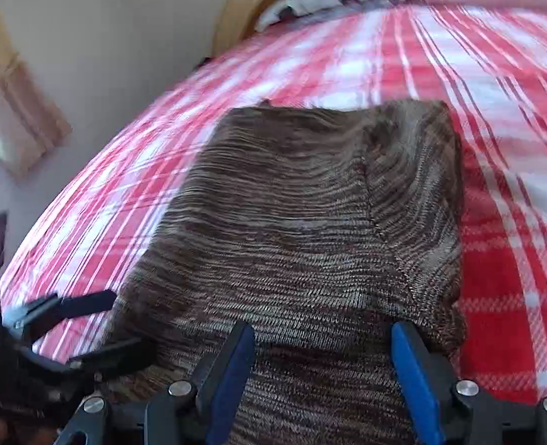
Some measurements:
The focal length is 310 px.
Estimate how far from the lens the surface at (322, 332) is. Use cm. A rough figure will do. I'd estimate 11 cm.
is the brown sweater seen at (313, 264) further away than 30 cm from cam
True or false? False.
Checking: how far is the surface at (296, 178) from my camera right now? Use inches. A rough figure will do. Looks like 8 in.
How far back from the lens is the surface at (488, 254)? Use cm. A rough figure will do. Around 12 cm.
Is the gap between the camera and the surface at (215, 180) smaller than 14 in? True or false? True.
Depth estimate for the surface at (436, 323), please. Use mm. Roughly 94 mm.
